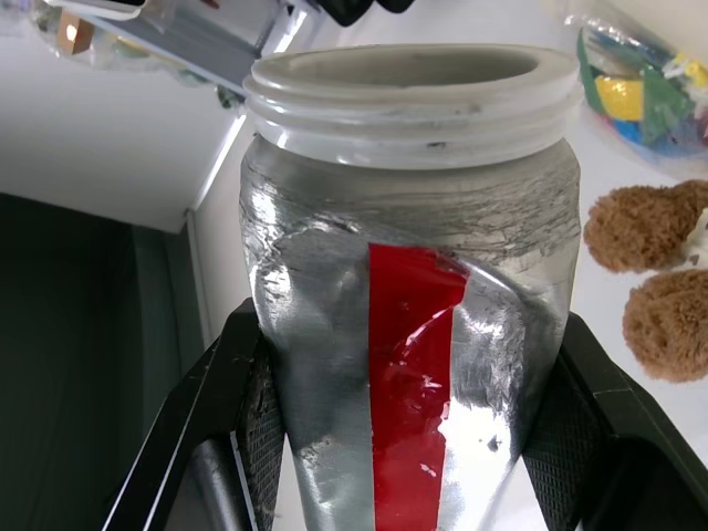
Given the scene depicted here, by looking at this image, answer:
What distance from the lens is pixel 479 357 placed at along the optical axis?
0.062m

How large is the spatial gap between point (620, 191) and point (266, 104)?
0.321 m

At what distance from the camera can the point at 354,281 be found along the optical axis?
0.193 ft

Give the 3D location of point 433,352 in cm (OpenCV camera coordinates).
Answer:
(1.1, 1.2, 6.1)

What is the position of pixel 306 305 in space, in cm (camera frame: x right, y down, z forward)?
(-0.7, 0.6, 6.3)

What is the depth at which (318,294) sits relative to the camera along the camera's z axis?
61 millimetres

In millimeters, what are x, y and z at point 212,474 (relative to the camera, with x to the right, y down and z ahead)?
(-19, 29, 59)

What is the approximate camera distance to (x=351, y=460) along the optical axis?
74 mm

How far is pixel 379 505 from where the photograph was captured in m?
0.080

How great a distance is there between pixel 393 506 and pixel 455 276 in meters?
0.049

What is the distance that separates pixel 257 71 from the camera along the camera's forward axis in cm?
6.6

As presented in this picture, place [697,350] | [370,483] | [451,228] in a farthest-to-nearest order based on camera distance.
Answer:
1. [697,350]
2. [370,483]
3. [451,228]

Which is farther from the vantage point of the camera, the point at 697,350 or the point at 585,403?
the point at 697,350

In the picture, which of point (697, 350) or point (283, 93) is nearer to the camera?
point (283, 93)

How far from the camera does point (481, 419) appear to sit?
6.7cm

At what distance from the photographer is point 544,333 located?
2.51 inches

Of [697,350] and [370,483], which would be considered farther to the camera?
[697,350]

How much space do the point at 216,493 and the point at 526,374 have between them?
48 millimetres

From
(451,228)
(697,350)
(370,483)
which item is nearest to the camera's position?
(451,228)

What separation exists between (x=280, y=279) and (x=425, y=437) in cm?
3.4

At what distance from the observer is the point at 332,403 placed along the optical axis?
0.226 feet
